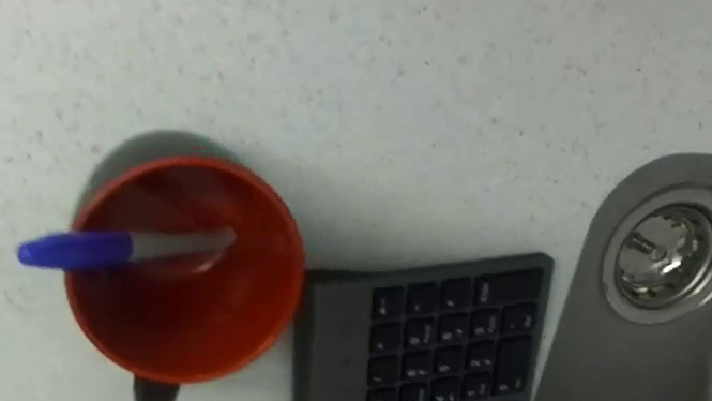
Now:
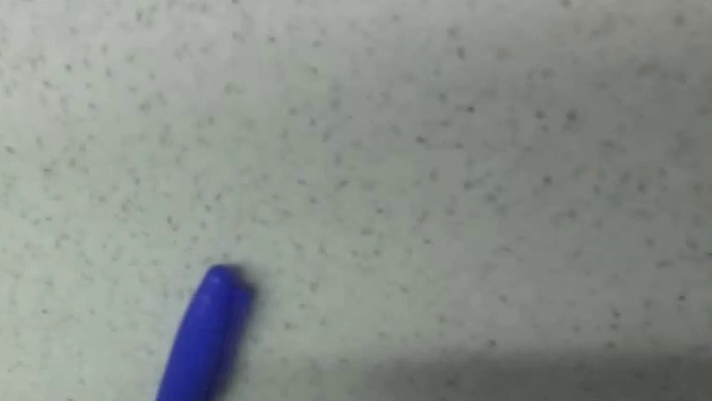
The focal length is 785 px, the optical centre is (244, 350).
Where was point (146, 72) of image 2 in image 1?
out of view
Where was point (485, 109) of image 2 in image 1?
out of view
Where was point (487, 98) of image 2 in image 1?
out of view
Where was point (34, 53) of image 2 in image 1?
out of view
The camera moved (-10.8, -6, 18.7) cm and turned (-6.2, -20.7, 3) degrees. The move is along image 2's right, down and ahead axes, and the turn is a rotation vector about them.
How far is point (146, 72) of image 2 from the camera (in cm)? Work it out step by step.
Match in image 1: out of view, so can't triangulate
Depth ≈ 17.6 cm
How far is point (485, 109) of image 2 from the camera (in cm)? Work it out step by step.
Match in image 1: out of view, so can't triangulate
Depth ≈ 17.1 cm
